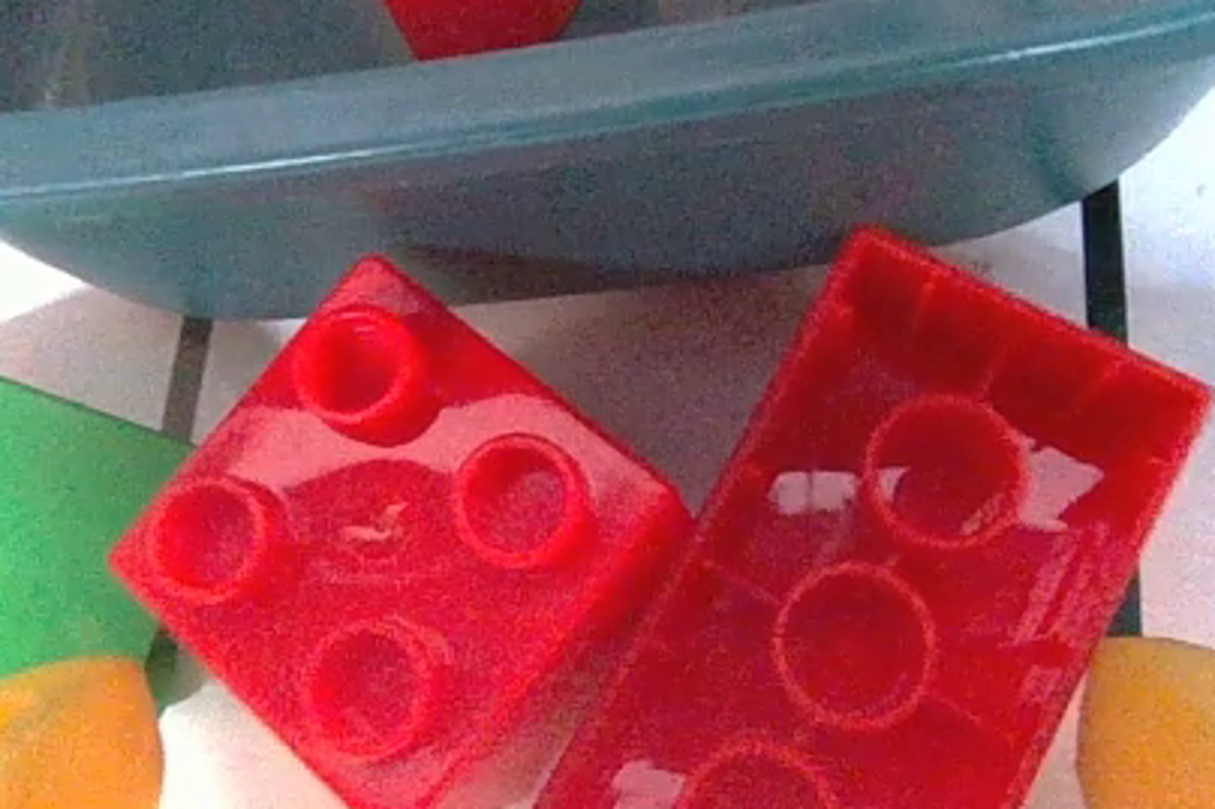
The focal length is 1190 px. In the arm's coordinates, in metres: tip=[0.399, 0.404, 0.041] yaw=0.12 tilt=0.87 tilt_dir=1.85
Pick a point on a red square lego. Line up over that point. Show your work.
Red square lego: at (401, 536)
Going straight down, the gripper lands at: (611, 716)
Offset right in the image ≈ -0.013 m
Offset up in the image ≈ 0.012 m
Image right, in the arm's axes = (cos(yaw), sin(yaw)) = (cos(0.12), sin(0.12)) = (0.993, 0.120)
Image up, in the arm's axes = (-sin(yaw), cos(yaw)) = (-0.120, 0.993)
Move = offset right × image right + offset up × image up = -0.013 × (0.993, 0.120) + 0.012 × (-0.120, 0.993) = (-0.014, 0.010) m
Goal = tip + move = (0.399, 0.404) + (-0.014, 0.010) = (0.385, 0.414) m
Length of the move = √((-0.014)² + 0.010²) = 0.017 m
Lined up before the move (within 0.02 m)? 0.017 < 0.02, so yes
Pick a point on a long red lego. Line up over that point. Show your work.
Long red lego: at (789, 789)
Going straight down, the gripper lands at: (611, 716)
Offset right in the image ≈ 0.013 m
Offset up in the image ≈ -0.006 m
Image right, in the arm's axes = (cos(yaw), sin(yaw)) = (cos(0.12), sin(0.12)) = (0.993, 0.120)
Image up, in the arm's axes = (-sin(yaw), cos(yaw)) = (-0.120, 0.993)
Move = offset right × image right + offset up × image up = 0.013 × (0.993, 0.120) + (-0.006) × (-0.120, 0.993) = (0.014, -0.004) m
Goal = tip + move = (0.399, 0.404) + (0.014, -0.004) = (0.413, 0.400) m
Length of the move = √(0.014² + (-0.004)²) = 0.015 m
Lined up before the move (within 0.02 m)? 0.015 < 0.02, so yes
